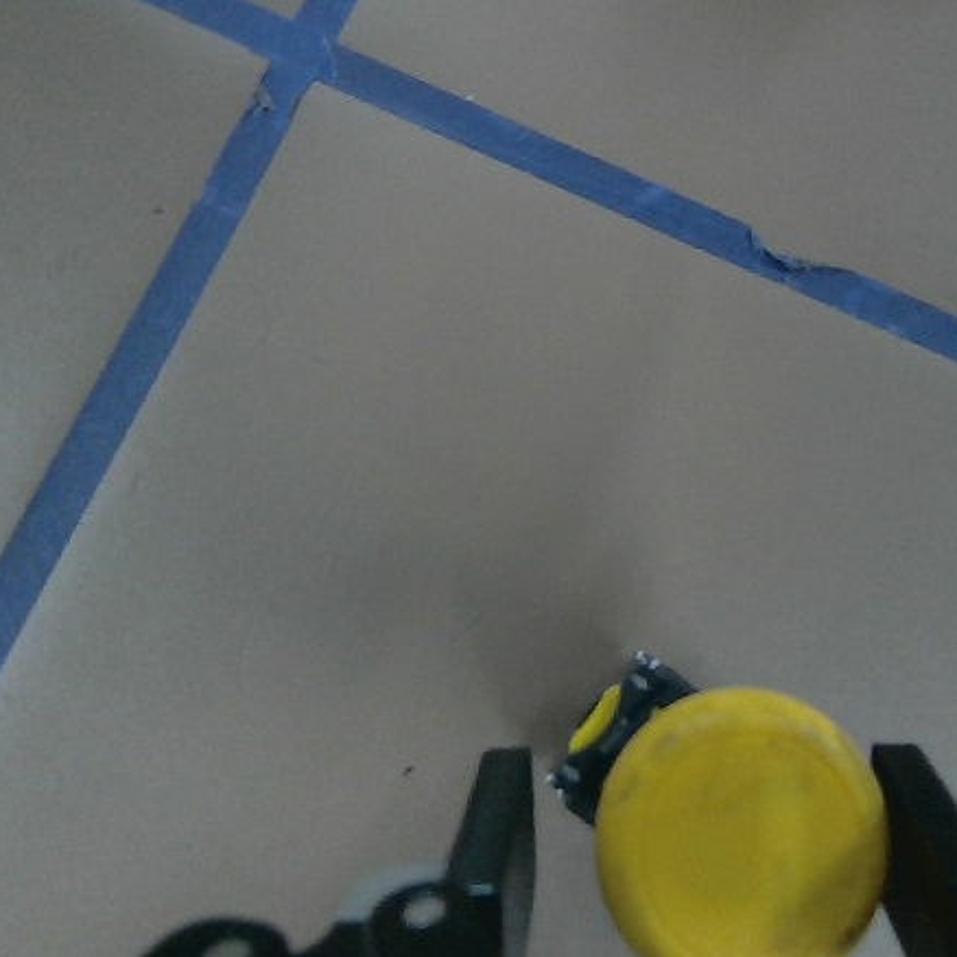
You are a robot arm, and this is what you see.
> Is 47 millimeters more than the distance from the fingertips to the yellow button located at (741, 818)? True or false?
True
